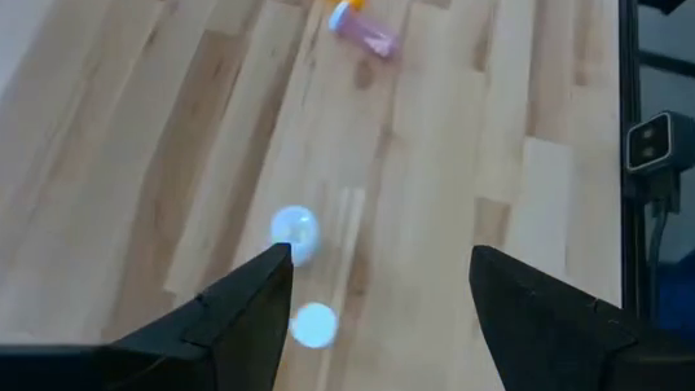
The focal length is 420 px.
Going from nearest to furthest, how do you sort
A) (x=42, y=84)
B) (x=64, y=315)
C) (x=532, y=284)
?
(x=532, y=284) → (x=64, y=315) → (x=42, y=84)

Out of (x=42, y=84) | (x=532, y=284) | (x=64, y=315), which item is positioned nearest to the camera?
(x=532, y=284)

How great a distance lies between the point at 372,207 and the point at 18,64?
0.317 meters

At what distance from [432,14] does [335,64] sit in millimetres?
116

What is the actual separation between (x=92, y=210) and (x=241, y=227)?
112 mm

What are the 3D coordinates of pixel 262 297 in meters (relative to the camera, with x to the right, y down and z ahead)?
(-0.016, 0.019, 0.078)

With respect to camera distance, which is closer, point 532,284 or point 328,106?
point 532,284

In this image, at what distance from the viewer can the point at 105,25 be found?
1.210 ft

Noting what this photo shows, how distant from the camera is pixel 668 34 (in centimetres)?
145.0

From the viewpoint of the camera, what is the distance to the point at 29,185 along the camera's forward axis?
31.7 cm

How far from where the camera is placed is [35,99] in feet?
1.113

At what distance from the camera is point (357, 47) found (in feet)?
1.280

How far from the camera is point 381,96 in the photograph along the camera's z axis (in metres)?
0.376

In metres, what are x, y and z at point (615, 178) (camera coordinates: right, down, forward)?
(0.243, -0.016, 0.375)

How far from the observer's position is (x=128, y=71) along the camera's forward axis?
1.169 ft

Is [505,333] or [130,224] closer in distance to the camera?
[505,333]

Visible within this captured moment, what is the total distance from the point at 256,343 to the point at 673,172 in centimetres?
38.5

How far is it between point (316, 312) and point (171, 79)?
239 millimetres

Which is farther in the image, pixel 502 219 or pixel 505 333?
pixel 502 219

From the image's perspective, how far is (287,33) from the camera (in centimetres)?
38.7

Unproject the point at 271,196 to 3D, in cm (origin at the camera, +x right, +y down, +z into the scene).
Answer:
(-6.1, 0.0, 33.6)

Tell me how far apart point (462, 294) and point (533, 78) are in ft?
0.731

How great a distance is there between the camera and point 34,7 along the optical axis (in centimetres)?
36.7
